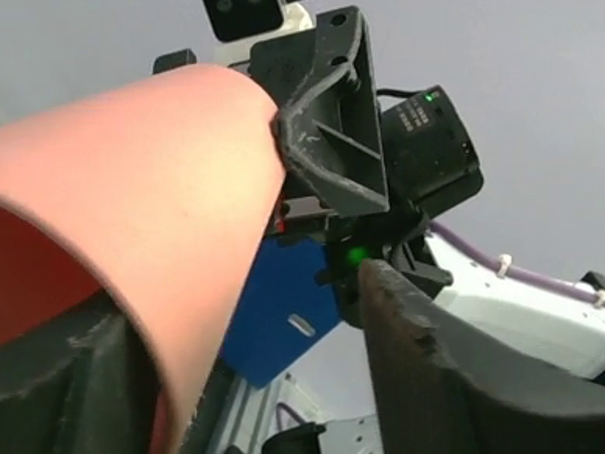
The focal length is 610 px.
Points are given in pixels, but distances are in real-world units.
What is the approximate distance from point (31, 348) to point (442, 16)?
2.338 ft

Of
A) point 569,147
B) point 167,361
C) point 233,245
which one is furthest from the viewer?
point 569,147

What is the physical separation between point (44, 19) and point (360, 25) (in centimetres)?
62.6

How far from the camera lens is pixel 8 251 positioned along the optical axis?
0.509 feet

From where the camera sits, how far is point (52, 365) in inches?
3.07

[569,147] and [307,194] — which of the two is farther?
[569,147]

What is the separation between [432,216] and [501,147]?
426mm

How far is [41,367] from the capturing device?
0.258 feet

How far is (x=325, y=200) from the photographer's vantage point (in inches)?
9.04

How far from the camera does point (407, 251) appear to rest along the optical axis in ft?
1.33

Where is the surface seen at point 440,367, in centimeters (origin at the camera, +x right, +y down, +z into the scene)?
(1.8, 1.8, 8.1)

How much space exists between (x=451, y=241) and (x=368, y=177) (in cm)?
21.1

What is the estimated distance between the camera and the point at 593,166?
30.19 inches

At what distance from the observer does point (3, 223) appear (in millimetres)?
153

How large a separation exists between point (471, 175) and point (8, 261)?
11.04 inches

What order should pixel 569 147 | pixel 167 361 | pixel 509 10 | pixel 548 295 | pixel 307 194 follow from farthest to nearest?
pixel 569 147 → pixel 509 10 → pixel 548 295 → pixel 307 194 → pixel 167 361

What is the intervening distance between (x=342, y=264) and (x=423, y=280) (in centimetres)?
5.3

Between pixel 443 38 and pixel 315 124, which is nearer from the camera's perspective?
pixel 315 124

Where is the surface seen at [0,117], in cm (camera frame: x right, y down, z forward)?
(-40.8, -14.7, 79.5)

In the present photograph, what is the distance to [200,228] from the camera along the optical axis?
130mm

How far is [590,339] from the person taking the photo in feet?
1.53

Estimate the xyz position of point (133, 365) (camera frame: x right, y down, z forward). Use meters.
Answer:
(-0.022, 0.018, 0.080)

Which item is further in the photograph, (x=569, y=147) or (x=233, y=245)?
(x=569, y=147)
